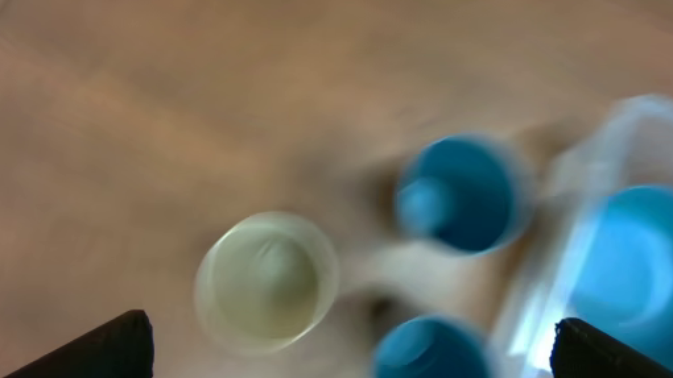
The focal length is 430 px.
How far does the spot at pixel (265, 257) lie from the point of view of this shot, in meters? 0.475 m.
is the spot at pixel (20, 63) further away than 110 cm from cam Nope.
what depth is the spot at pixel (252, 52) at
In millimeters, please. 506 mm.
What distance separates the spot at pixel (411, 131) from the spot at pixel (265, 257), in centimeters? 21.7 cm.
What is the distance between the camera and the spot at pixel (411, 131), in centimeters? 49.2 cm.
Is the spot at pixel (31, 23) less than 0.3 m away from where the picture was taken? Nope.
